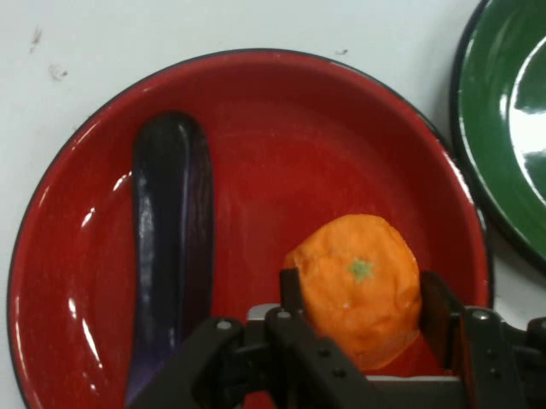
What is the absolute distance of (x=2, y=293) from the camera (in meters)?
0.313

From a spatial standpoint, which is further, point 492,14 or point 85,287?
point 85,287

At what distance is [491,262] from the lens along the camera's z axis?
0.232 meters

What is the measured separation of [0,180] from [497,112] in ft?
0.987

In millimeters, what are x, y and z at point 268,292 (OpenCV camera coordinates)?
(-3, 48, 280)

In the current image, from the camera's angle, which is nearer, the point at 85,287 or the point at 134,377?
the point at 134,377

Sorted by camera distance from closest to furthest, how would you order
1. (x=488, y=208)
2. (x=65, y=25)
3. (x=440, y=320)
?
(x=440, y=320)
(x=488, y=208)
(x=65, y=25)

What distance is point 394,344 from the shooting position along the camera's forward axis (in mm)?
168

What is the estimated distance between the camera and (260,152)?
0.303 meters

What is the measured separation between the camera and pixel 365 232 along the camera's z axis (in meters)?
0.182

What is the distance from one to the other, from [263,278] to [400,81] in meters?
0.140

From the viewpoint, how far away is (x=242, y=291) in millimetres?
282

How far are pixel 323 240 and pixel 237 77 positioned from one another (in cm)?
14.1

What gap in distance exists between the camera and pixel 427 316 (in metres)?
0.165

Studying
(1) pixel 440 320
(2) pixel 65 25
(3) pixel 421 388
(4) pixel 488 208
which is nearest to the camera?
(3) pixel 421 388

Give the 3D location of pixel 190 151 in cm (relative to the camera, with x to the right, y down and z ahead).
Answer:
(-4.4, -2.8, 27.2)

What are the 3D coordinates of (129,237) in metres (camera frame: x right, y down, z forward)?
(-0.084, 0.020, 0.301)

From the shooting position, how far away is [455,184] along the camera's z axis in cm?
24.4

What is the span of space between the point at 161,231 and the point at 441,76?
0.180m

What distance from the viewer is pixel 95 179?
0.975ft

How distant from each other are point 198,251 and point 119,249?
0.065m

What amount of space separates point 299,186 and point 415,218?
0.218 feet

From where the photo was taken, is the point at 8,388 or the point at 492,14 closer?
the point at 492,14
